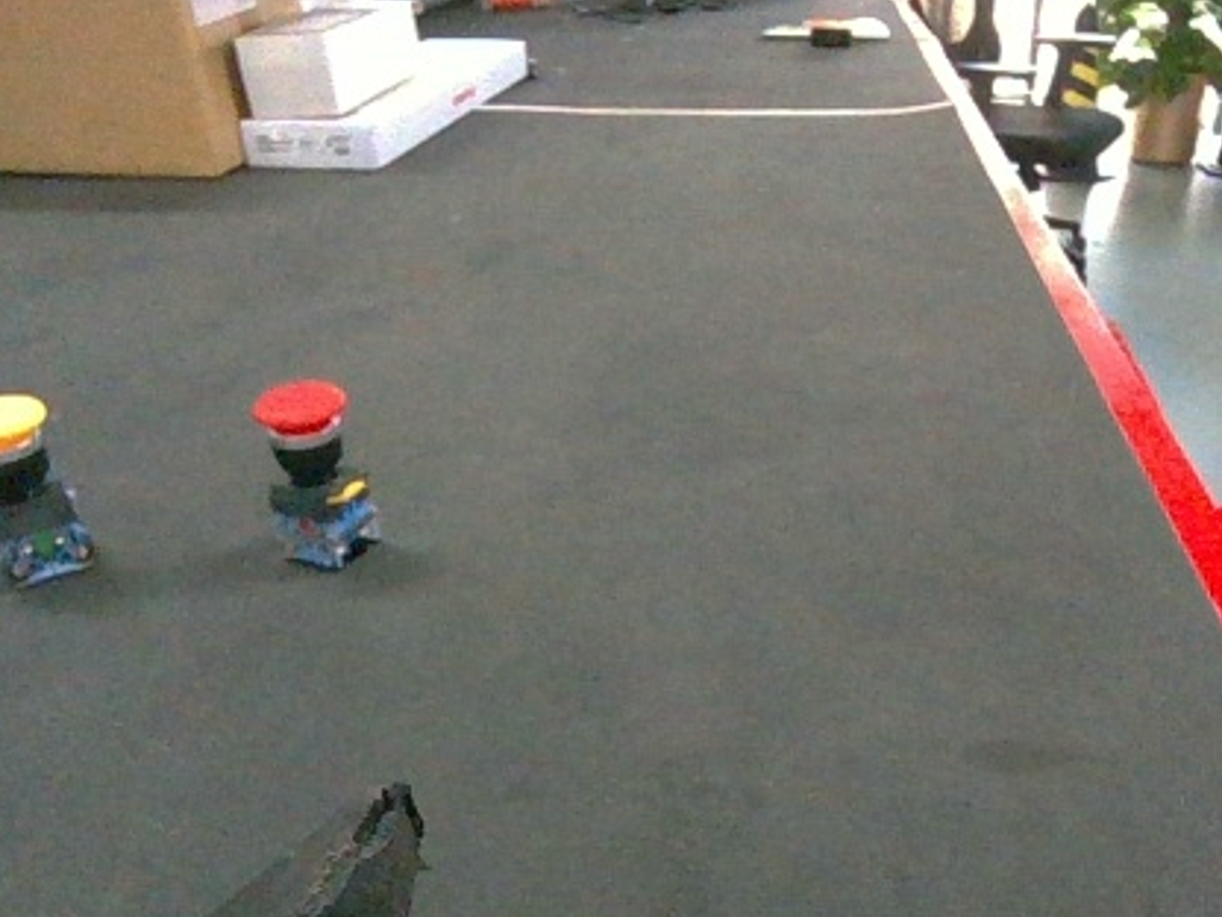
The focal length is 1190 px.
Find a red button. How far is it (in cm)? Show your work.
Pixel: (298, 410)
Edge pixels: (254, 407), (345, 407)
Apparent span = 345 − 254 = 91 px
Actual span ≈ 3.8 cm
Depth = focal length × actual span / apparent span = 1190 × 3.8 / 91 = 49.7 cm
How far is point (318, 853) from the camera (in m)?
0.09
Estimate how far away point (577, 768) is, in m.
0.42
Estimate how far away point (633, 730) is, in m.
0.44
